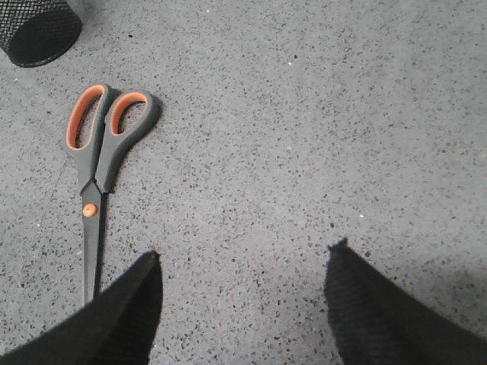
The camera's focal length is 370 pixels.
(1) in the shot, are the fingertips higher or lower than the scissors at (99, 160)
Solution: lower
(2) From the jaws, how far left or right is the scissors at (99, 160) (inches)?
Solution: 4 inches to the left
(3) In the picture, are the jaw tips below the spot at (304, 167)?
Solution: yes
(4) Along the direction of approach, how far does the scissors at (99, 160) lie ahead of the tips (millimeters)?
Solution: about 182 millimeters
